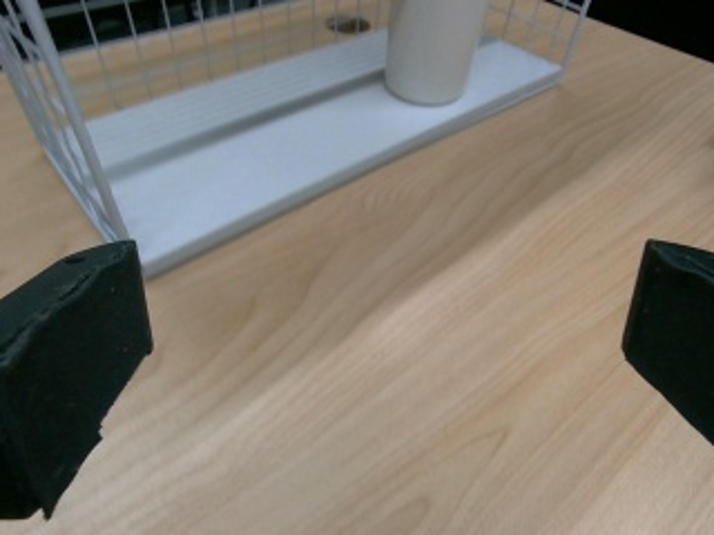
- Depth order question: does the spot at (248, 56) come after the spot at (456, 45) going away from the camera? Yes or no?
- yes
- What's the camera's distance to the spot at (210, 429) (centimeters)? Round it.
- roughly 20 centimeters
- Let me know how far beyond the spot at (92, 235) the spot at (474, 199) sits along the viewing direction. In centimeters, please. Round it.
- roughly 4 centimeters
